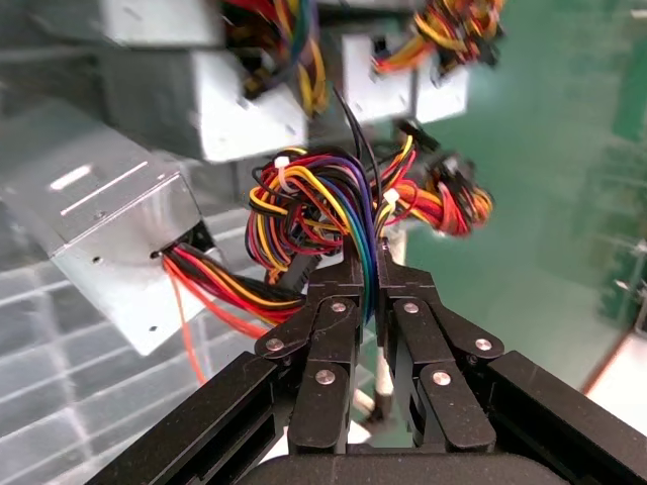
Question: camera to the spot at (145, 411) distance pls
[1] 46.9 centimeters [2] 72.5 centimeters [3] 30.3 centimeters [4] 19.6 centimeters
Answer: 1

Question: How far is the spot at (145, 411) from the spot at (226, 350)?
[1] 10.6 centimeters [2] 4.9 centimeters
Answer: 1

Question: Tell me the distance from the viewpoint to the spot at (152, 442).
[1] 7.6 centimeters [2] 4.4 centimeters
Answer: 1

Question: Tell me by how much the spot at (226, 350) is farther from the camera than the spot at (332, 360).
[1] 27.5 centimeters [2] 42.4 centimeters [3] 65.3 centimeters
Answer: 2

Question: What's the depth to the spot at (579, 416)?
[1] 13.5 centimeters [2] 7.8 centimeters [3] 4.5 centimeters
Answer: 2

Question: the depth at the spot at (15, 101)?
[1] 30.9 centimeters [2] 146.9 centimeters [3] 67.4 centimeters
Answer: 1

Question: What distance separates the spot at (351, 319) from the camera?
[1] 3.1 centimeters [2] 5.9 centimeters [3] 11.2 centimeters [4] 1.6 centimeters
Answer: 3

